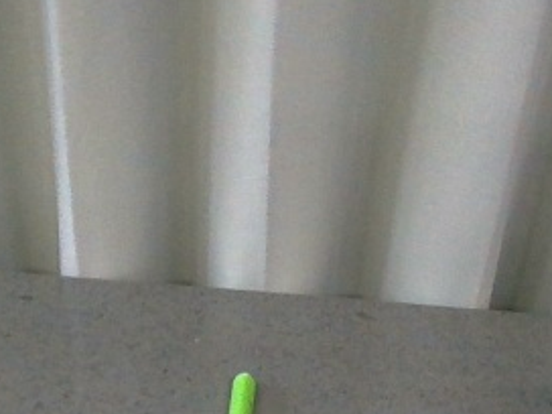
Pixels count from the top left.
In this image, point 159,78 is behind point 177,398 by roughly 85 mm.
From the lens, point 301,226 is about 661 mm away.
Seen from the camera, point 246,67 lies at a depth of 608 mm.
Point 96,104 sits 619 mm from the camera.
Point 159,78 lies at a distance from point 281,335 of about 218 mm.
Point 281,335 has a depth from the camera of 628 mm.
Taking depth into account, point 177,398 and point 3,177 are 263 mm apart.
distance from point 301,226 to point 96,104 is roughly 186 mm
